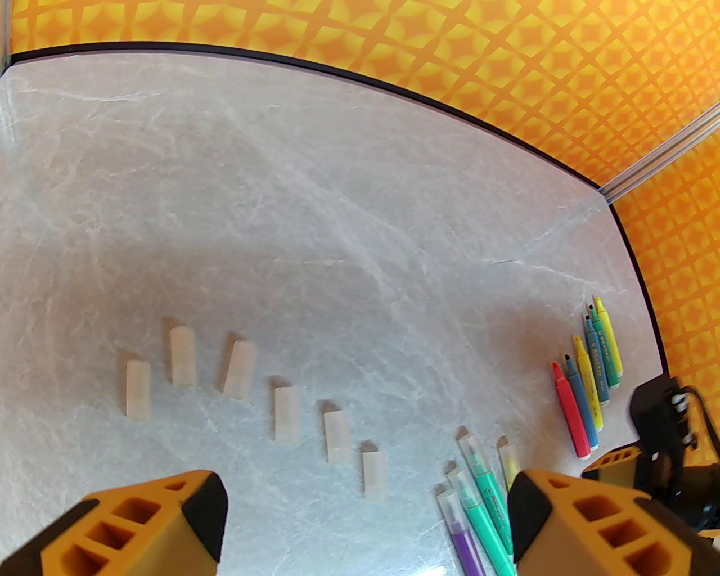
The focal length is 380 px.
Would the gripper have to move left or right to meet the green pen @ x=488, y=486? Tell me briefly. Looks like right.
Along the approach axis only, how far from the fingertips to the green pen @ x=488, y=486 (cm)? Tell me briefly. Looks like 10.4 cm.
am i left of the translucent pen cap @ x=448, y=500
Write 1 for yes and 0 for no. 1
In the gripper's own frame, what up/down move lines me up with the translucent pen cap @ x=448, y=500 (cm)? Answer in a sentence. You'd move 16.6 cm down.
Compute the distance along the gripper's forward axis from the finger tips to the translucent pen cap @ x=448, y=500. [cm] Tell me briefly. 9.2 cm ahead.
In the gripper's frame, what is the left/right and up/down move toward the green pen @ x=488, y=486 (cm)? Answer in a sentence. Move the gripper 11.6 cm right and 17.3 cm down.
